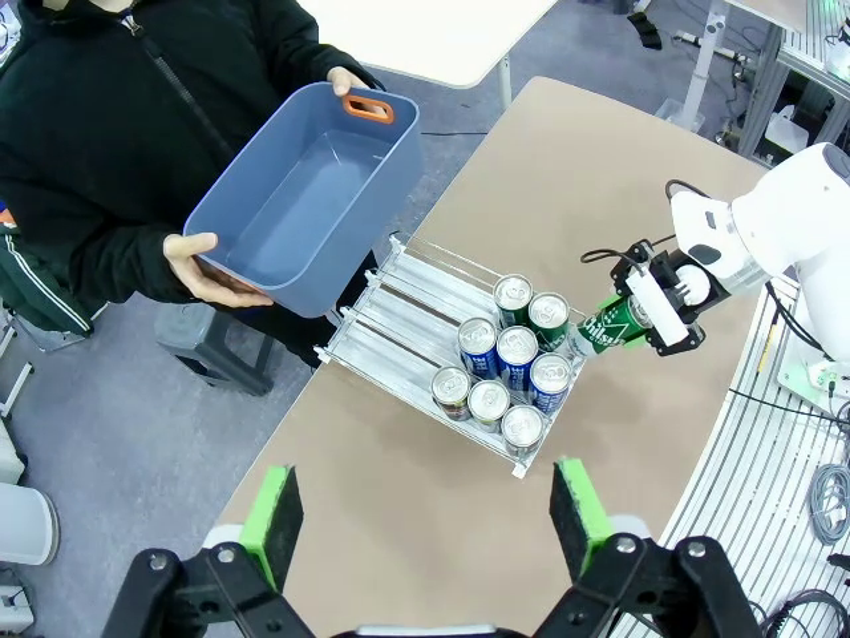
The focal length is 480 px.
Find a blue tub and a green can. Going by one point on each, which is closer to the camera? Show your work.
Blue tub: at (308, 196), depth: about 61.3 cm
Green can: at (620, 319), depth: about 54.9 cm
Compare the depths: 54.9 < 61.3
Closer: green can
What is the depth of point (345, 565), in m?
0.649
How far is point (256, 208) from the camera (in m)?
0.601
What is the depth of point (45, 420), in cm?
189.8
